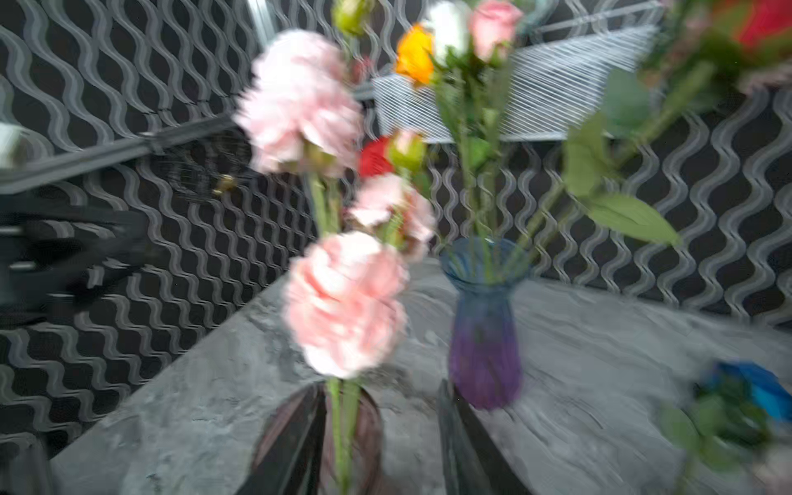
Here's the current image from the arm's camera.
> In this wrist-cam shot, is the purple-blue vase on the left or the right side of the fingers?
Right
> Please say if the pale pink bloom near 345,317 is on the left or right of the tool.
Left
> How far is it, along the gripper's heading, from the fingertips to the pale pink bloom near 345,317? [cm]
5.1cm
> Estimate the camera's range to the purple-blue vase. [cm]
38.3cm
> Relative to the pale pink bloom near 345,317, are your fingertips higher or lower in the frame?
Lower
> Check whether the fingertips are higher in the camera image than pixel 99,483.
Yes
